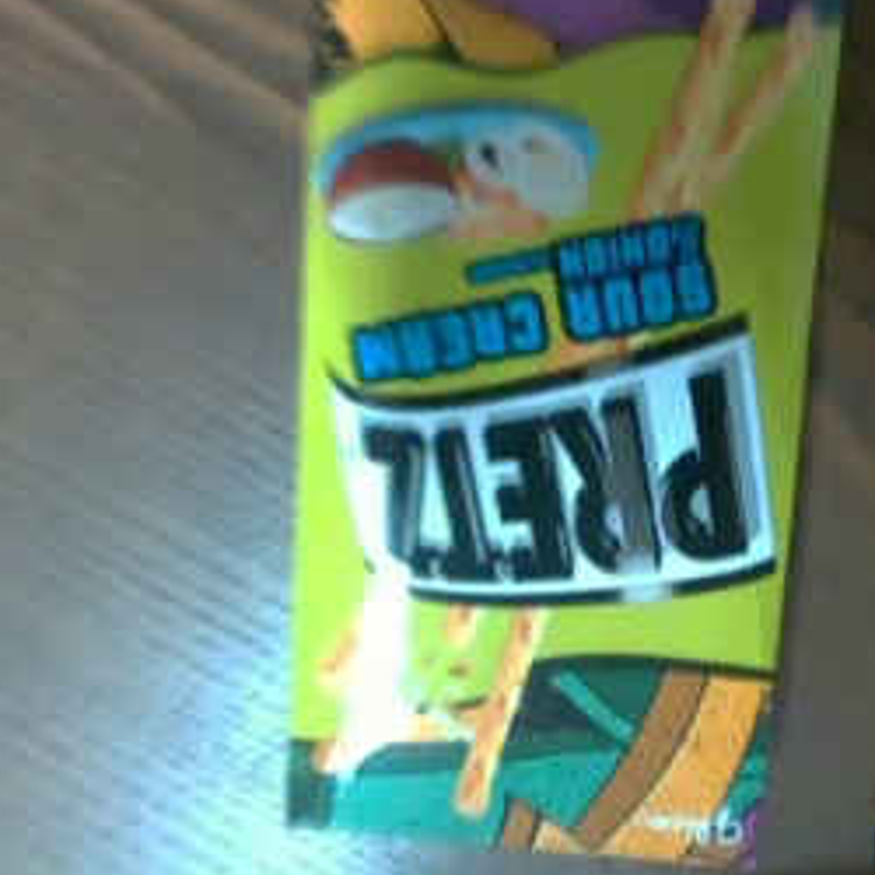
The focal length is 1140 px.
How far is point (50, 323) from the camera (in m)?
0.20
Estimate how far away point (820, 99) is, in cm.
15.7
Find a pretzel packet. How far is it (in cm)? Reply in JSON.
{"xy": [572, 75], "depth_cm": 15.6}
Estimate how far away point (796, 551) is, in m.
0.20
